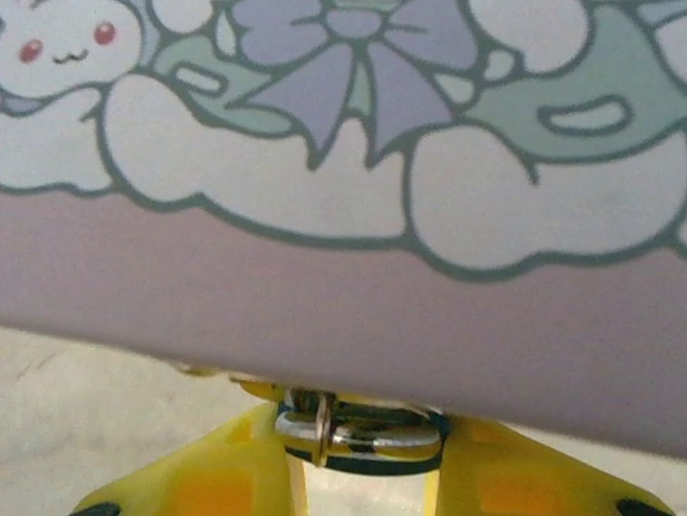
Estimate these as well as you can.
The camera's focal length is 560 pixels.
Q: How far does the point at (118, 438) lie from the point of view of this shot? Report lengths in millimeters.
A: 184 mm
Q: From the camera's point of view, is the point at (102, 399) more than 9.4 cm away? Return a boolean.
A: true
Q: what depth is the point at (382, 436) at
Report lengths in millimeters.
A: 75 mm
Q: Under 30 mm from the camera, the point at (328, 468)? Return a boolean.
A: false
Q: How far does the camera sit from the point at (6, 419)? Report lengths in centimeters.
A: 19.5 cm
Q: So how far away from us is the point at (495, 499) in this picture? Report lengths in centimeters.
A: 6.5 cm
